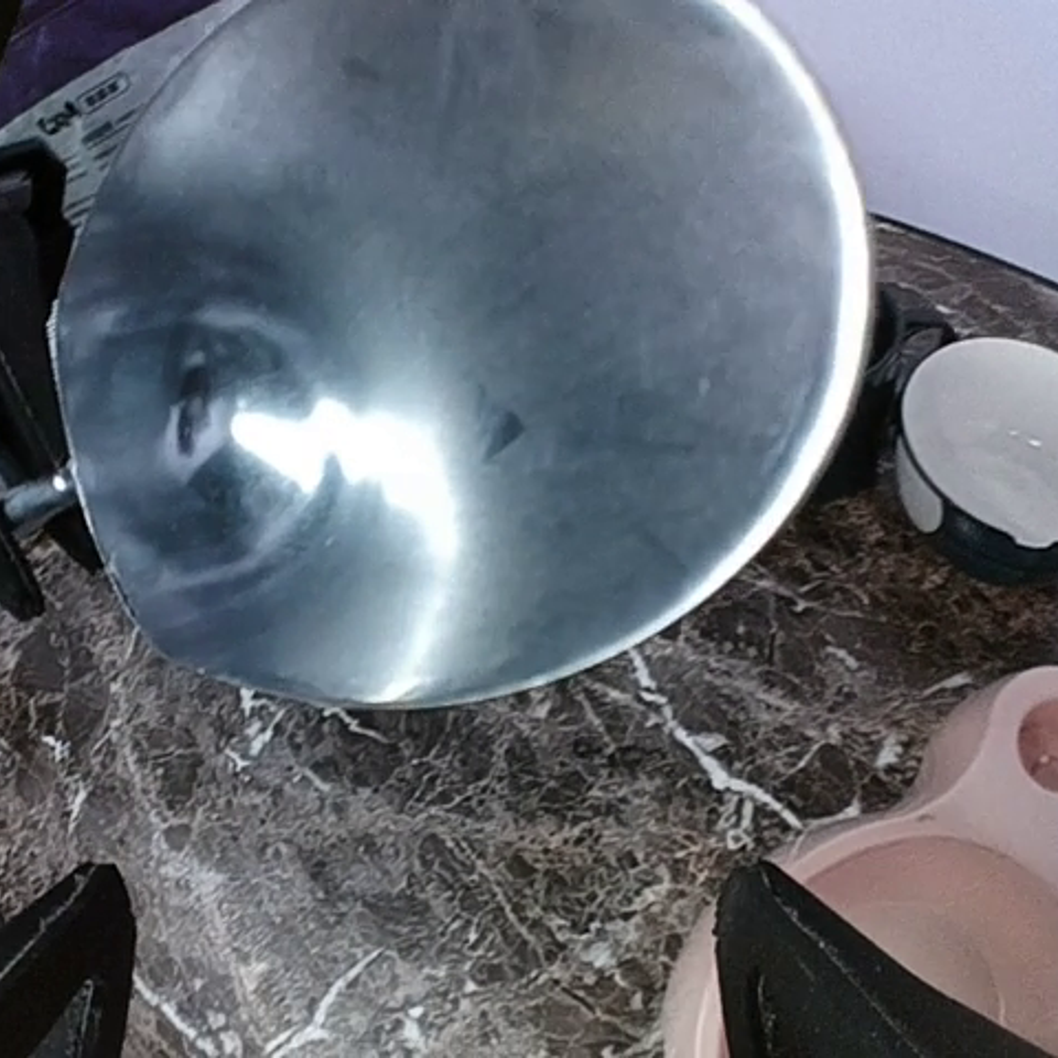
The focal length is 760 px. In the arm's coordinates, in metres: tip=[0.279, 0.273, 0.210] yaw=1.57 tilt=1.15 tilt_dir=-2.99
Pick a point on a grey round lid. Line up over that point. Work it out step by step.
Grey round lid: at (333, 508)
Where the gripper would land: (604, 990)
Offset right in the image ≈ -0.002 m
Offset up in the image ≈ 0.049 m
Image right, in the arm's axes = (cos(yaw), sin(yaw)) = (cos(1.57), sin(1.57)) = (0.001, 1.000)
Image up, in the arm's axes = (-sin(yaw), cos(yaw)) = (-1.000, 0.001)
Move = offset right * image right + offset up * image up = -0.002 * (0.001, 1.000) + 0.049 * (-1.000, 0.001) = (-0.049, -0.002) m
Target = tip + move = (0.279, 0.273) + (-0.049, -0.002) = (0.230, 0.271) m
Length of the move = sqrt((-0.049)^2 + (-0.002)^2) = 0.049 m
Lined up to begin with (within 0.02 m)? 0.049 >= 0.02, so no
